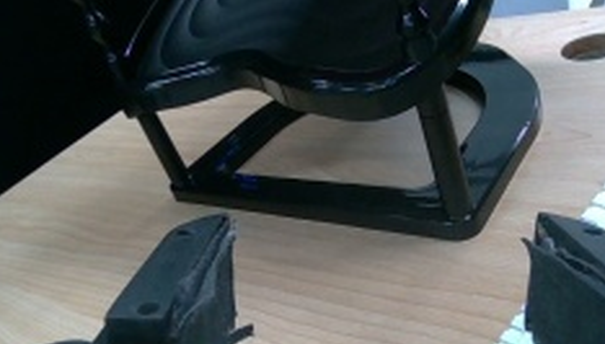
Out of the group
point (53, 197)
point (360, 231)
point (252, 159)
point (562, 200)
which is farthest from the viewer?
point (53, 197)

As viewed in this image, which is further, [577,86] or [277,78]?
[577,86]

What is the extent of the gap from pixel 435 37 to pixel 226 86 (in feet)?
0.46

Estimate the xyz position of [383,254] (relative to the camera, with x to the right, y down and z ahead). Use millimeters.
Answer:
(48, 48, 322)

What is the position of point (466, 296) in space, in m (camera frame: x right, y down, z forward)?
(0.082, 0.062, 0.273)

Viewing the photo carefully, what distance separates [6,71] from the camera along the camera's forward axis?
3.268 ft

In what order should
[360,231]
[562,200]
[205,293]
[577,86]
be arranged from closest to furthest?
1. [205,293]
2. [562,200]
3. [360,231]
4. [577,86]

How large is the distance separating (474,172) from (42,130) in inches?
35.58

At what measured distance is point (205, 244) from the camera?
0.09 m

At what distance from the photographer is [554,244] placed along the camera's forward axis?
93mm

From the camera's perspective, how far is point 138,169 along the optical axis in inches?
21.85

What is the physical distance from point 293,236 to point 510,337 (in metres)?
0.23

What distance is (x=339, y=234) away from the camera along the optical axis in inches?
13.93

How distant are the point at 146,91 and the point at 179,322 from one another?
0.33m

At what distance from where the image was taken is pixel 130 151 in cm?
60.2

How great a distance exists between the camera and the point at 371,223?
34.5 centimetres

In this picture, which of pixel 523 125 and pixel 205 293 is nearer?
pixel 205 293

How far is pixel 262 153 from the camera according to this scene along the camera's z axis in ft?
1.60

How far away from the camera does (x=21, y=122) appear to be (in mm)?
1013

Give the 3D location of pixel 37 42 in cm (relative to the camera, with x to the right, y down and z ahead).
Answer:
(-46.5, -22.5, 103.6)

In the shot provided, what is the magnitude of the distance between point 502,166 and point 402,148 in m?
0.10

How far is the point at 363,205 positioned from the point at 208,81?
4.84 inches

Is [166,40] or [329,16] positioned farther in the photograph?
[166,40]
